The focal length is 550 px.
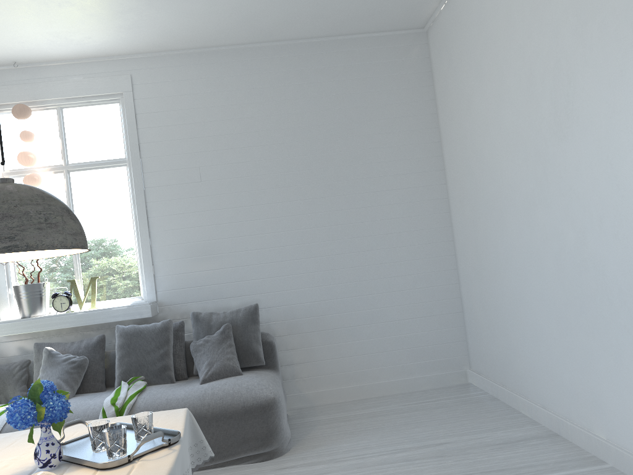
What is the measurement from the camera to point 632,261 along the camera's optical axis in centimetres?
289

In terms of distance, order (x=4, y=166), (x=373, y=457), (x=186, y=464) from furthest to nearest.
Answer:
1. (x=4, y=166)
2. (x=373, y=457)
3. (x=186, y=464)

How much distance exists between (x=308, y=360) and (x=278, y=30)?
325cm

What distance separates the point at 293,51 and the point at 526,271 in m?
3.20

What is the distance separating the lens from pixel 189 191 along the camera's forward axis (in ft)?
17.9

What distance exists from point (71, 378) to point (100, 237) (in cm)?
147

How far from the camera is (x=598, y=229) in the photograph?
10.3 feet

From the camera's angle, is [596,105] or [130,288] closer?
[596,105]

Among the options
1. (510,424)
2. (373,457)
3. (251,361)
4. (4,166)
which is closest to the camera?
(373,457)

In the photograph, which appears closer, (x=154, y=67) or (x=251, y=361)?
(x=251, y=361)

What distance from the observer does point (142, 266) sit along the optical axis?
5.42m

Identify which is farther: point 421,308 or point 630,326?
point 421,308

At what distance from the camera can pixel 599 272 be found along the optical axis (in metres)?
3.19

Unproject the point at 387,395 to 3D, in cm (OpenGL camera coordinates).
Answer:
(71, -148, -548)

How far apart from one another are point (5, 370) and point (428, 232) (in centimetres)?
417

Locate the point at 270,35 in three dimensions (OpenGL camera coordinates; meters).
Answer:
(-0.45, 2.09, -5.40)

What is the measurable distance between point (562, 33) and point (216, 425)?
3.49 metres

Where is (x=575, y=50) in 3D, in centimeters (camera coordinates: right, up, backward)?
(149, 114, -317)

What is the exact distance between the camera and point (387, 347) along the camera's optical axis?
5569 millimetres

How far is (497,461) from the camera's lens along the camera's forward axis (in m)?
3.52

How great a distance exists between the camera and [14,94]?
5.35m

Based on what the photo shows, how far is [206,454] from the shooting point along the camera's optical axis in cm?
293

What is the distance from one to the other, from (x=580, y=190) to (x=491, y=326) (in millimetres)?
1949
